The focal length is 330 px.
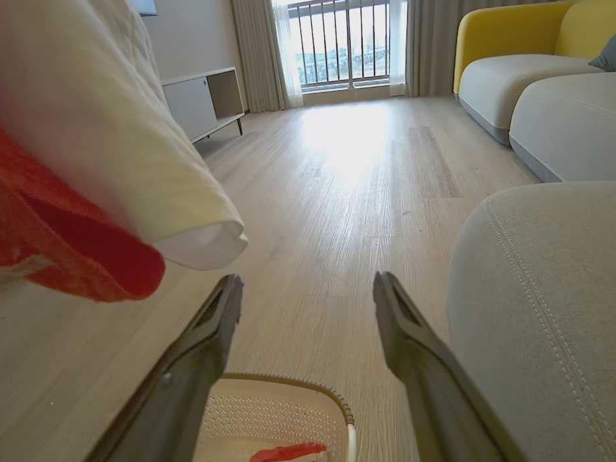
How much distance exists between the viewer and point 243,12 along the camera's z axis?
9.817 feet

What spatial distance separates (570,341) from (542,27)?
2604 mm

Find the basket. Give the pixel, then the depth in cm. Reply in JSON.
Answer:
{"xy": [279, 406], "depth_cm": 46.9}

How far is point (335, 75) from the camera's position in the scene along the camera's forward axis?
130.60 inches

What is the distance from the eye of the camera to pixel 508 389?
301mm

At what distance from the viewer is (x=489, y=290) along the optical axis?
1.279 feet

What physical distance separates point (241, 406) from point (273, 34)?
3.298m

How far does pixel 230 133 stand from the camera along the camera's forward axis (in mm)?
2688

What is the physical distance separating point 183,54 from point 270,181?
4.684ft

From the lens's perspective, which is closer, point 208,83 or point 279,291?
point 279,291

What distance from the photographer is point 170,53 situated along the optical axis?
2.188 m

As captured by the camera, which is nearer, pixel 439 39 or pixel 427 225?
pixel 427 225

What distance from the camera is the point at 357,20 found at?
9.956ft

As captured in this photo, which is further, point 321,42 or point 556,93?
point 321,42

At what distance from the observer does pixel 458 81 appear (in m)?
2.416

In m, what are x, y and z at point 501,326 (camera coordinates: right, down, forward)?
(0.201, 0.099, 0.342)

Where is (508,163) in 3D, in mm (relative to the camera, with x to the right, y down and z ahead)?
(874, -294, 1427)

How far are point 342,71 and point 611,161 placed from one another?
9.526 feet
